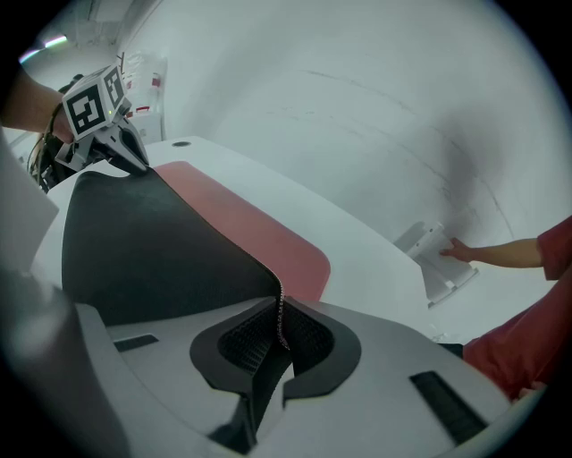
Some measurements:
The distance between the camera and the wall near x=375, y=161 comes out to 13.0 inches.
Along the camera's viewing axis, pixel x=316, y=196 is 12.1 inches out.
A string stretched from the wall near x=375, y=161 to pixel x=364, y=234 would measure 9.8 inches.
When pixel x=364, y=234 and pixel x=323, y=296 are compared by distance to the camera, the closer is pixel x=323, y=296.
The distance separating pixel x=308, y=181 and pixel x=323, y=296 is roughly 15.7 inches.
How much farther pixel x=244, y=186 is than pixel x=348, y=306 from the camera: 4.5 inches.
